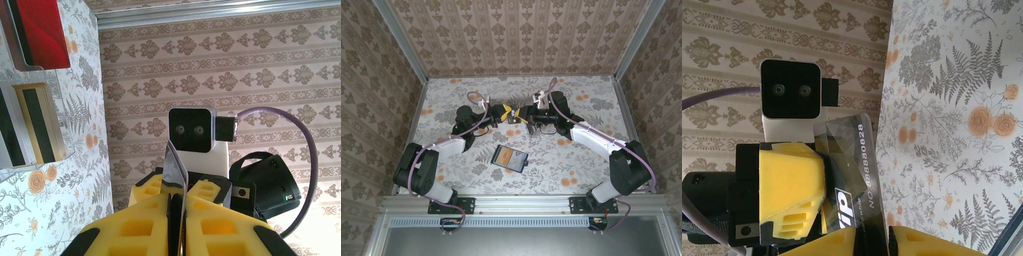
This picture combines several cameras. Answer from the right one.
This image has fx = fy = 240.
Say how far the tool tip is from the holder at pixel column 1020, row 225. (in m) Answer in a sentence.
The gap between the jaw tips and the holder at pixel column 1020, row 225 is about 0.236 metres.
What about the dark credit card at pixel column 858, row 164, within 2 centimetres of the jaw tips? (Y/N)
N
